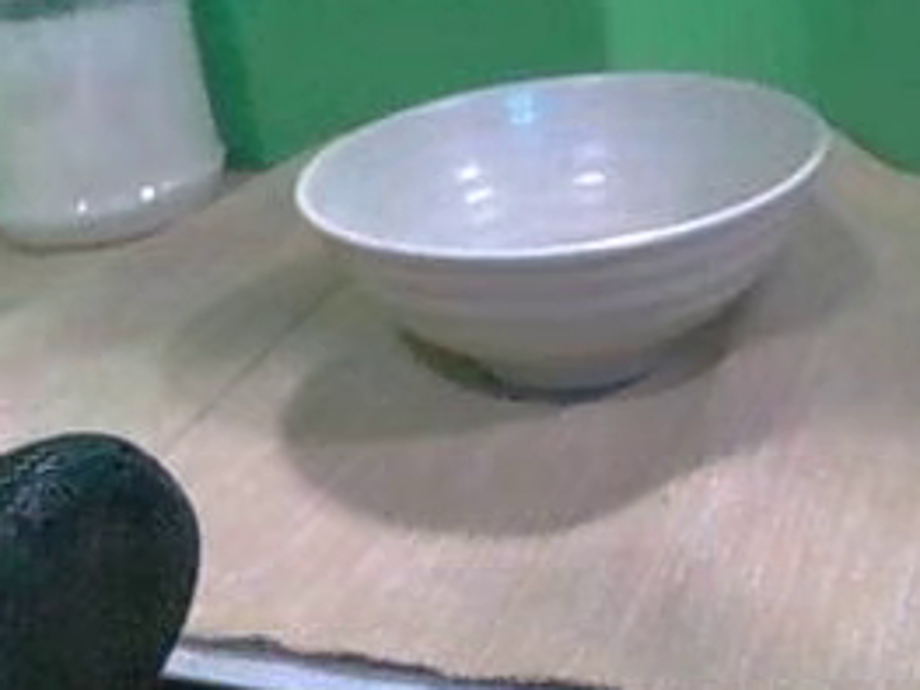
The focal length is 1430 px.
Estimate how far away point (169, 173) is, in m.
0.579
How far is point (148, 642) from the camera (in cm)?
9.8
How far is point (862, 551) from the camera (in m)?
0.334
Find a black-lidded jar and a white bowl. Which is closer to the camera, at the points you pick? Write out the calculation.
Black-lidded jar: pixel (71, 29), depth ≈ 54.4 cm
White bowl: pixel (564, 211), depth ≈ 46.8 cm
Comparison: 46.8 < 54.4
Closer to the camera: white bowl
